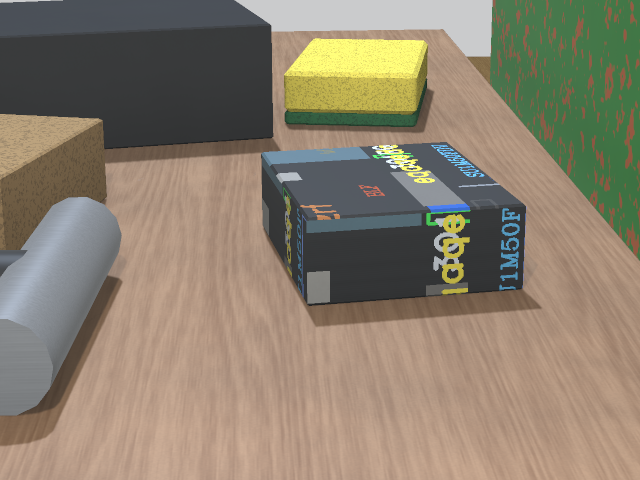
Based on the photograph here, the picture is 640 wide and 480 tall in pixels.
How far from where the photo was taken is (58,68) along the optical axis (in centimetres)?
60.0

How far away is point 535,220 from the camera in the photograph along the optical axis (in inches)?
20.02

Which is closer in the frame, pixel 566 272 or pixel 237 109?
pixel 566 272

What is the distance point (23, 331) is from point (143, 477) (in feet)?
0.172

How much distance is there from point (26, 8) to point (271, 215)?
9.86 inches

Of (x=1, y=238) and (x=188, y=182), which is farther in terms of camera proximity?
(x=188, y=182)

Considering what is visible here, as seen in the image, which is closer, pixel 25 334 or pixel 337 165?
pixel 25 334

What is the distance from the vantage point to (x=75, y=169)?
507 mm

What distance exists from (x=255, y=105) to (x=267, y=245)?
159mm

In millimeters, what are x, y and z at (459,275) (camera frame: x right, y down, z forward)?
(44, 11, 430)

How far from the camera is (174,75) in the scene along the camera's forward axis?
2.014 feet

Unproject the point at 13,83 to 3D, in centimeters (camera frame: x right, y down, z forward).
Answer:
(-13.4, -6.8, 59.7)

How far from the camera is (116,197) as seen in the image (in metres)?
0.541

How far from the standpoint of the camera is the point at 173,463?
323 millimetres

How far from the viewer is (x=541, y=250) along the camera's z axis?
47.5 centimetres

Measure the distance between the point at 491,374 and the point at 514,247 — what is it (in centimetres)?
6.9

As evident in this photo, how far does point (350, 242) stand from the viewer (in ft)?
1.375
